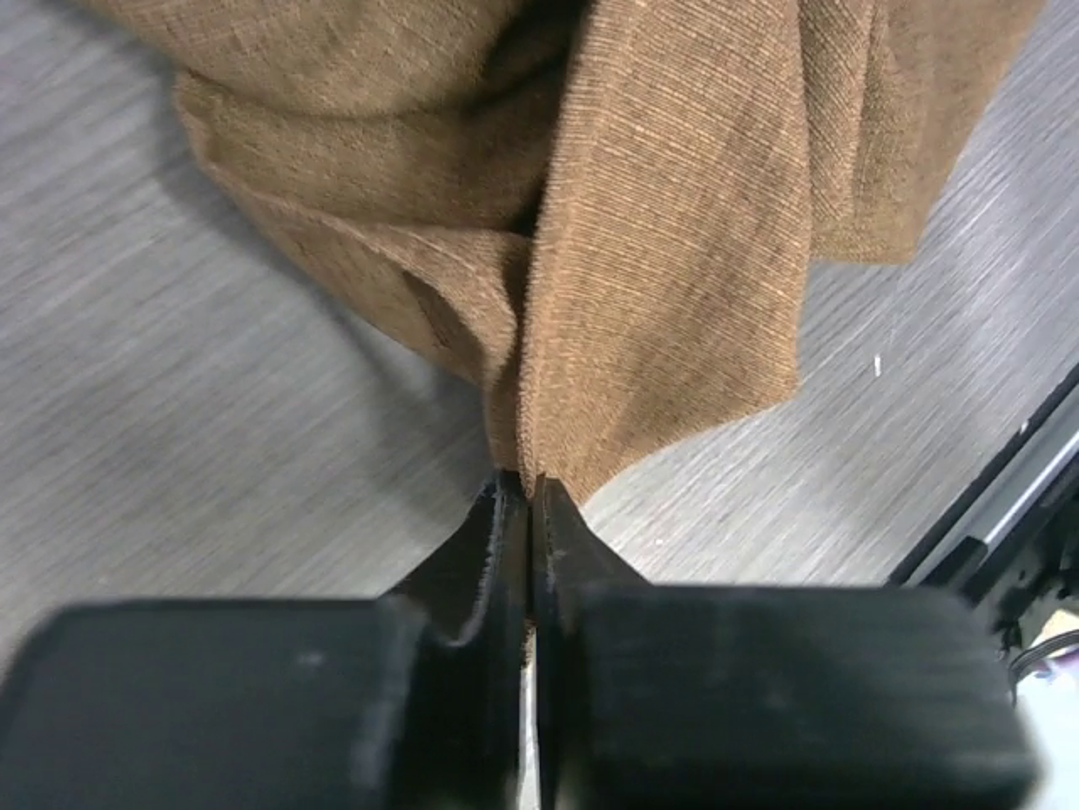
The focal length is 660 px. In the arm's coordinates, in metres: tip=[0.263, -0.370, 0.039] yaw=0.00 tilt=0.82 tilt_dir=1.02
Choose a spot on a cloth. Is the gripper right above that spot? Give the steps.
Cloth: pixel (575, 198)
Spot straight below the gripper: (482, 464)
Gap right in the picture ≈ 0.000 m
Gap up in the picture ≈ 0.062 m
Picture right, in the arm's axes = (cos(yaw), sin(yaw)) = (cos(0.00), sin(0.00)) = (1.000, 0.000)
Picture up, in the arm's axes = (-sin(yaw), cos(yaw)) = (0.000, 1.000)
Move = gap right * picture right + gap up * picture up = 0.000 * (1.000, 0.000) + 0.062 * (0.000, 1.000) = (0.000, 0.062) m
Goal = tip + move = (0.263, -0.370) + (0.000, 0.062) = (0.263, -0.308) m
Length of the move = sqrt(0.000^2 + 0.062^2) = 0.062 m
Lined up (within 0.02 m)? 0.062 >= 0.02, so no
